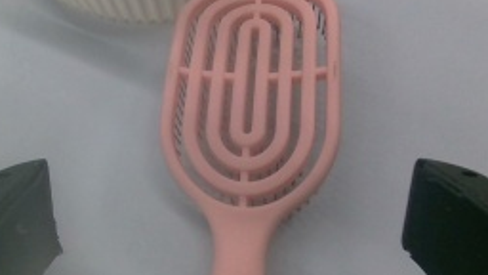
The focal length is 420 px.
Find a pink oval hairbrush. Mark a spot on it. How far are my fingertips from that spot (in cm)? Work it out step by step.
Where the fingertips would meet: at (224, 174), depth: about 11.2 cm
Pink oval hairbrush: at (252, 88), depth: about 17.7 cm
Ahead = object depth - fingertip depth = 17.7 - 11.2 = 6.5 cm
Right of the fingertips: about 1.7 cm
Down from the fingertips: about -3.3 cm
Distance = sqrt(ahead^2 + right^2 + down^2) = sqrt(6.5^2 + 1.7^2 + (-3.3)^2) = 7.5 cm
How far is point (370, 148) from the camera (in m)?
0.189
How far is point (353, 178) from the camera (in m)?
0.186
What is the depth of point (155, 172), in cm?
19.9
